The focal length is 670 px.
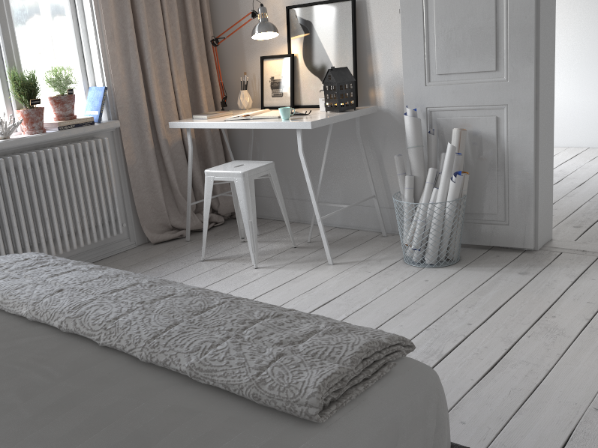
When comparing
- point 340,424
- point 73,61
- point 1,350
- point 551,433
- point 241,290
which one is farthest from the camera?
point 73,61

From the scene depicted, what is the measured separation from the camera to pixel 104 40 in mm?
3934

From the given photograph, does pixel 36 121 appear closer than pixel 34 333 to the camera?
No

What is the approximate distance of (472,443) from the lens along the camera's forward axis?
76.9 inches

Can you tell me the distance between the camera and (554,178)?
511 centimetres

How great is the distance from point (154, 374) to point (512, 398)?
4.32 feet

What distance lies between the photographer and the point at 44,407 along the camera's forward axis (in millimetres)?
1232

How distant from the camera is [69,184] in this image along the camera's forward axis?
12.2 ft

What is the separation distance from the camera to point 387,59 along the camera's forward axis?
3791 mm

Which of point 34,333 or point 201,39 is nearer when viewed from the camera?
point 34,333

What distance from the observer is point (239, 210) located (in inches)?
161

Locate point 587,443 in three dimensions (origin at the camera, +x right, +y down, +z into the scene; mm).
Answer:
(814, 622, 1913)

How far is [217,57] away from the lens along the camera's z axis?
4.33 metres

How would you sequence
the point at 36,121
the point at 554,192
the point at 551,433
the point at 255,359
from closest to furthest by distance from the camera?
the point at 255,359, the point at 551,433, the point at 36,121, the point at 554,192

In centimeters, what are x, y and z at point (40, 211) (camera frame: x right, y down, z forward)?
(-144, -7, 364)

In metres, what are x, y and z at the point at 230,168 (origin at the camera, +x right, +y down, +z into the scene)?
(-0.38, -0.31, 3.72)

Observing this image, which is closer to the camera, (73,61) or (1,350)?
(1,350)

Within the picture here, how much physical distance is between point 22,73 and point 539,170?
284 centimetres

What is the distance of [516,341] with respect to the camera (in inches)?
101

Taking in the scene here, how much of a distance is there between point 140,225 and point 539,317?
100 inches

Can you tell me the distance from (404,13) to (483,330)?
68.3 inches

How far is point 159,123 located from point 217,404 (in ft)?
10.3

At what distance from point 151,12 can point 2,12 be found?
2.93 feet
